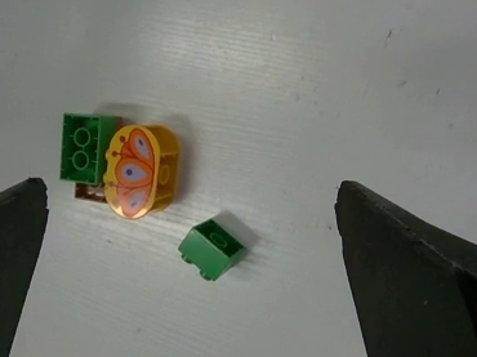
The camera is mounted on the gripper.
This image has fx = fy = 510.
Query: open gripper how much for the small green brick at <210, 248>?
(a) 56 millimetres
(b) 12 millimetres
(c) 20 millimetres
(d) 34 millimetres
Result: (d) 34 millimetres
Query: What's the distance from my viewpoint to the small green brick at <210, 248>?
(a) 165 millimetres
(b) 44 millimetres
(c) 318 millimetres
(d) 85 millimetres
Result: (c) 318 millimetres
